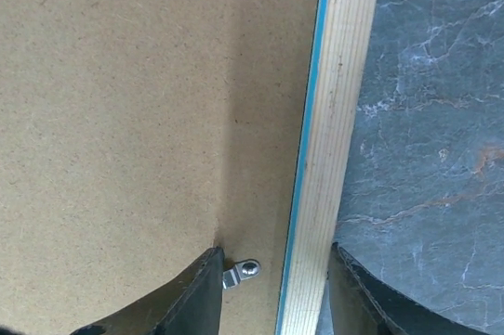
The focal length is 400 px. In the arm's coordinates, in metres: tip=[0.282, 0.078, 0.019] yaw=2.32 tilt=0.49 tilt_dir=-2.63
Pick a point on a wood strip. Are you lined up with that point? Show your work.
Wood strip: at (346, 8)
Spot straight below the gripper: (273, 248)
Error right in the picture ≈ 0.024 m
Error up in the picture ≈ 0.083 m
Picture right, in the arm's axes = (cos(yaw), sin(yaw)) = (cos(2.32), sin(2.32)) = (-0.681, 0.732)
Picture up, in the arm's axes = (-sin(yaw), cos(yaw)) = (-0.732, -0.681)
Move = error right · picture right + error up · picture up = 0.024 · (-0.681, 0.732) + 0.083 · (-0.732, -0.681) = (-0.077, -0.039) m
Target = tip + move = (0.282, 0.078) + (-0.077, -0.039) = (0.205, 0.039) m
Length of the move = √((-0.077)² + (-0.039)²) = 0.086 m
Lined up (within 0.02 m)? 0.086 ≥ 0.02, so no
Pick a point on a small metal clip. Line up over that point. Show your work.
Small metal clip: at (247, 268)
Spot straight below the gripper: (273, 248)
Error right in the picture ≈ -0.010 m
Error up in the picture ≈ -0.008 m
Picture right, in the arm's axes = (cos(yaw), sin(yaw)) = (cos(2.32), sin(2.32)) = (-0.681, 0.732)
Picture up, in the arm's axes = (-sin(yaw), cos(yaw)) = (-0.732, -0.681)
Move = error right · picture right + error up · picture up = -0.010 · (-0.681, 0.732) + (-0.008) · (-0.732, -0.681) = (0.013, -0.002) m
Target = tip + move = (0.282, 0.078) + (0.013, -0.002) = (0.295, 0.076) m
Length of the move = √(0.013² + (-0.002)²) = 0.013 m
Lined up before the move (within 0.02 m)? 0.013 < 0.02, so yes
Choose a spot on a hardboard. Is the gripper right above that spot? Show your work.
Hardboard: at (97, 104)
Spot straight below the gripper: (273, 248)
Error right in the picture ≈ -0.055 m
Error up in the picture ≈ 0.057 m
Picture right, in the arm's axes = (cos(yaw), sin(yaw)) = (cos(2.32), sin(2.32)) = (-0.681, 0.732)
Picture up, in the arm's axes = (-sin(yaw), cos(yaw)) = (-0.732, -0.681)
Move = error right · picture right + error up · picture up = -0.055 · (-0.681, 0.732) + 0.057 · (-0.732, -0.681) = (-0.004, -0.079) m
Target = tip + move = (0.282, 0.078) + (-0.004, -0.079) = (0.278, -0.001) m
Length of the move = √((-0.004)² + (-0.079)²) = 0.079 m
Lined up (within 0.02 m)? 0.079 ≥ 0.02, so no
